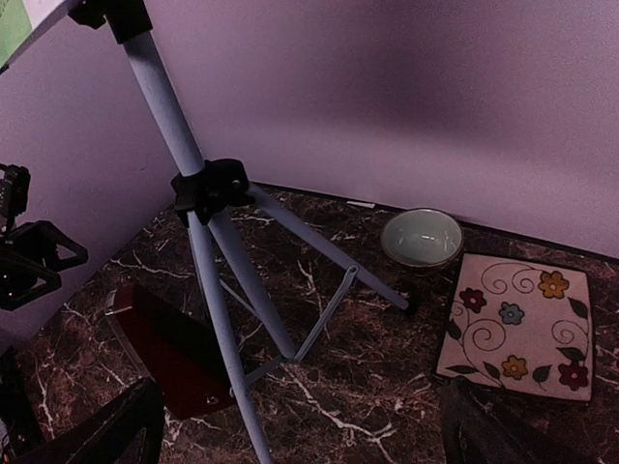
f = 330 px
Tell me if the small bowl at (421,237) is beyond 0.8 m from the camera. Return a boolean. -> False
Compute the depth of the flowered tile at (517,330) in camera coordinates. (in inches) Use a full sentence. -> The estimated depth of the flowered tile at (517,330) from the camera is 13.8 in.
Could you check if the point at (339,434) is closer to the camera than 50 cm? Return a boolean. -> True
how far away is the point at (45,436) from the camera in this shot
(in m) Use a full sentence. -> Seen from the camera, the point at (45,436) lies at a depth of 0.372 m.
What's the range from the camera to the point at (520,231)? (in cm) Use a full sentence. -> The estimated depth of the point at (520,231) from the camera is 48.6 cm.
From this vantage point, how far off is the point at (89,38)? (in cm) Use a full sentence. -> Relative to the camera, the point at (89,38) sits at a depth of 58.7 cm.
